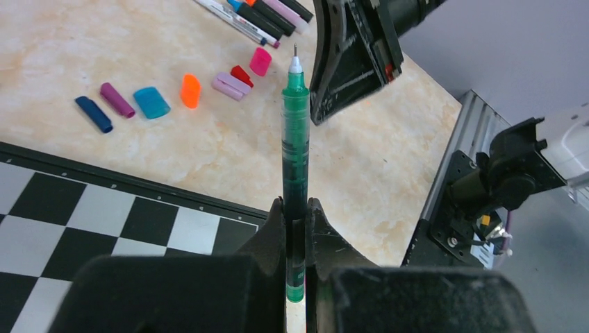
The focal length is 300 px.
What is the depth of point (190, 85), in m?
0.327
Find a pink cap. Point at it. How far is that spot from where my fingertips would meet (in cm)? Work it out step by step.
Where the fingertips would meet: at (299, 205), depth: about 14.9 cm
Pink cap: at (260, 62), depth: about 39.9 cm
Ahead = object depth - fingertip depth = 39.9 - 14.9 = 25.0 cm
Right of the fingertips: about -5.1 cm
Down from the fingertips: about -15.8 cm
Distance = sqrt(ahead^2 + right^2 + down^2) = sqrt(25.0^2 + (-5.1)^2 + (-15.8)^2) = 30.0 cm
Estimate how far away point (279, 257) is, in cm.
8.2
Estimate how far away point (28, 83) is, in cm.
28.5
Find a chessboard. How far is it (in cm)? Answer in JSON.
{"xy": [83, 211], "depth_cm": 22.5}
